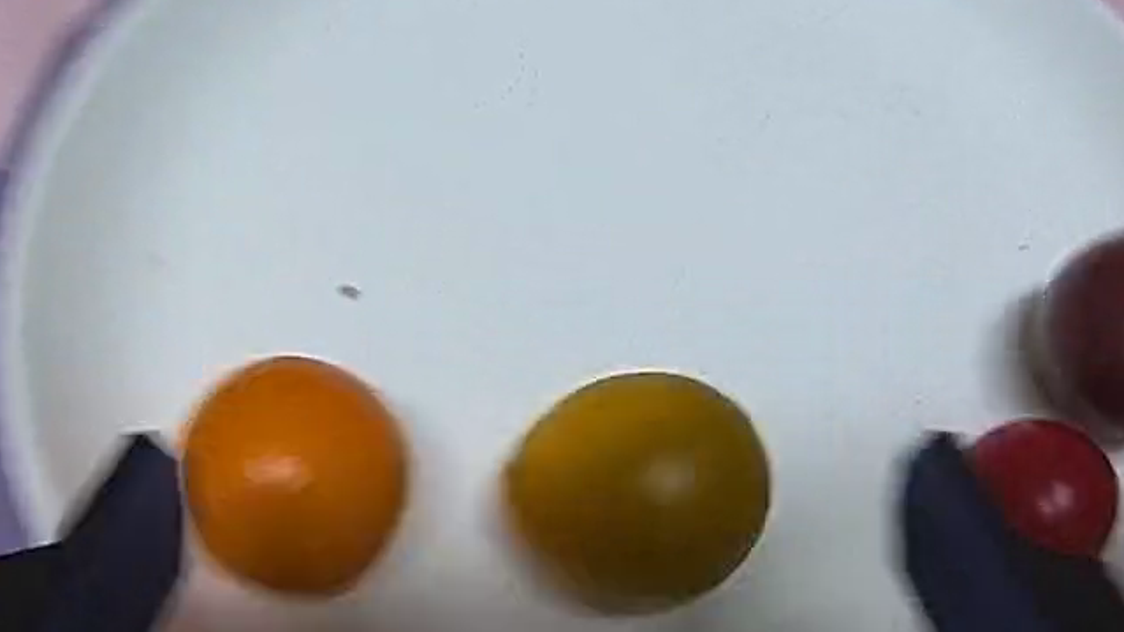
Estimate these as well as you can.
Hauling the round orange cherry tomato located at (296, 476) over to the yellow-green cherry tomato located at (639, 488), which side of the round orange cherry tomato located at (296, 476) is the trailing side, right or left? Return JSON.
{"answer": "left"}
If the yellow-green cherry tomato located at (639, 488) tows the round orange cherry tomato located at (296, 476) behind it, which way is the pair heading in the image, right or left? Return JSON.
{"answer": "right"}
